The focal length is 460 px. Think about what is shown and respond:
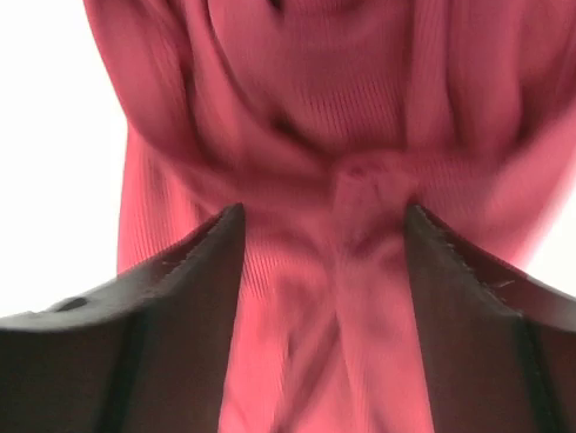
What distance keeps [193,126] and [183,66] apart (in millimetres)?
24

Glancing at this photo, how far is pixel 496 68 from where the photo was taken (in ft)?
0.516

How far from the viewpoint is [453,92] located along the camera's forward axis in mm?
164

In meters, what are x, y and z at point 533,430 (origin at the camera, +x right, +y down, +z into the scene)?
(0.036, 0.031, 0.065)

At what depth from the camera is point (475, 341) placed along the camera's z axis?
8.5 centimetres

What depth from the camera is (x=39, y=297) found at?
237 mm

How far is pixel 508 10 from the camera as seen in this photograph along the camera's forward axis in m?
0.152

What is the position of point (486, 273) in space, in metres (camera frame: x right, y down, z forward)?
(0.043, 0.013, 0.098)

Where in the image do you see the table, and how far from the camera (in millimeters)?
(12, 93), 203 millimeters

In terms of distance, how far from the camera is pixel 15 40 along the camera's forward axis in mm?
195

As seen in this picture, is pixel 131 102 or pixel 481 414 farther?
pixel 131 102

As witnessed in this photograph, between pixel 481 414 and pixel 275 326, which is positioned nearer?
pixel 481 414

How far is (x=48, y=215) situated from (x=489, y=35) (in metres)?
0.204

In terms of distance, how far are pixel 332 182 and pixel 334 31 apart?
0.056 m

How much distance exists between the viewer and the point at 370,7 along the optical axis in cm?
16.0

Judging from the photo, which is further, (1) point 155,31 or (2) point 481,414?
(1) point 155,31

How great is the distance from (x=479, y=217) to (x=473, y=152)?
24 millimetres

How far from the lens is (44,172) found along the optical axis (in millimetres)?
213
